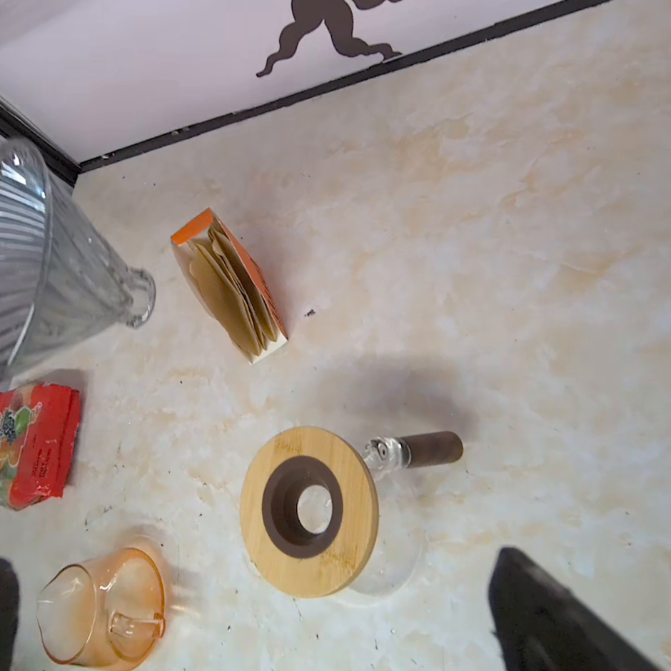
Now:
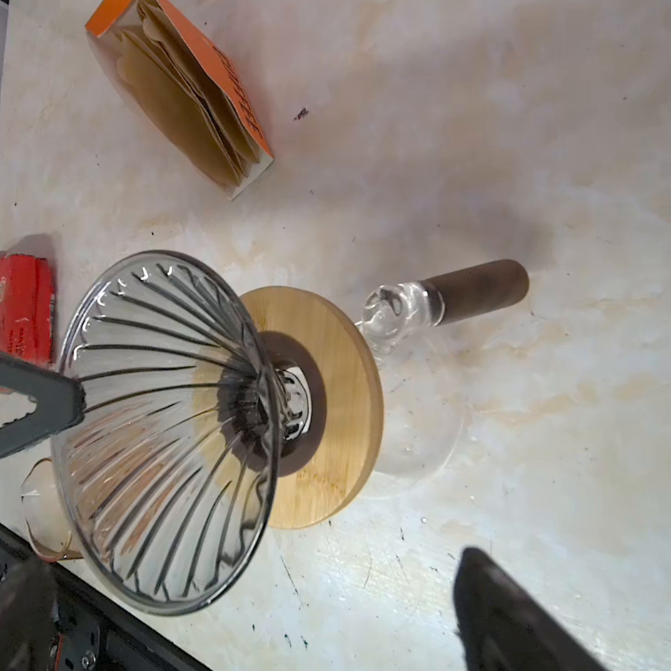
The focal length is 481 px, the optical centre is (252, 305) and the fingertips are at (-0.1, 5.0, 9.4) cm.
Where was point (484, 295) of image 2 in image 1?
[435, 452]
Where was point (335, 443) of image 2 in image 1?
[348, 534]
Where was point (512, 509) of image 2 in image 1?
[456, 620]
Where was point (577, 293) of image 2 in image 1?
[494, 459]
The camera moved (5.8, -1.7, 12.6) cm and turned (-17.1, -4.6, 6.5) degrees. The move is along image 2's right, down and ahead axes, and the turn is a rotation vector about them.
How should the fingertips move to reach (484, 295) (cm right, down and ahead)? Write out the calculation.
In image 1: (435, 452)
Lens distortion: small, but non-square pixels can throw off triangulation
Estimated depth ≈ 21.9 cm
Right of the camera = (x - centre x) * depth / focal length = (484 - 252) * 21.9 / 481 = 10.6 cm
Down from the camera = (y - centre y) * depth / focal length = (295 - 305) * 21.9 / 481 = -0.5 cm
Offset = (right, down, depth) - fingertips = (10.6, -0.5, 21.9) - (-0.1, 5.0, 9.4) = (10.7, -5.5, 12.5) cm
Is that point where the fingertips would close? no
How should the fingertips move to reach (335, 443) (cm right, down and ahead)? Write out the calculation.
In image 1: (348, 534)
Lens distortion: small, but non-square pixels can throw off triangulation
Estimated depth ≈ 19.4 cm
Right of the camera ≈ 3.3 cm
Down from the camera ≈ 5.2 cm
Offset = (right, down, depth) - fingertips = (3.3, 5.2, 19.4) - (-0.1, 5.0, 9.4) = (3.4, 0.2, 10.0) cm
Is that point where the fingertips would close? no
